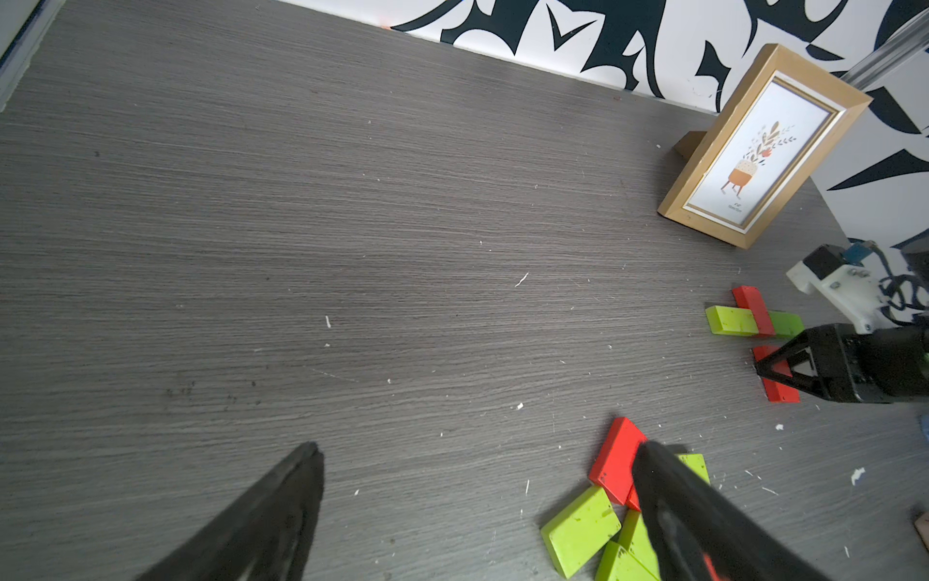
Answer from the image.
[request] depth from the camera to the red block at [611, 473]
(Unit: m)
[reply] In camera coordinates, the red block at [611, 473] has a depth of 0.272 m.
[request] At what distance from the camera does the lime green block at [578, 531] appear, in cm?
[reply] The range from the camera to the lime green block at [578, 531] is 24.7 cm.
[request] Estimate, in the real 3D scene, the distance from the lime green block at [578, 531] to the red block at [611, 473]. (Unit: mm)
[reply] The actual distance between the lime green block at [578, 531] and the red block at [611, 473] is close to 51 mm.
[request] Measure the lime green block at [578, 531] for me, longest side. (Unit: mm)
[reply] The actual length of the lime green block at [578, 531] is close to 63 mm.
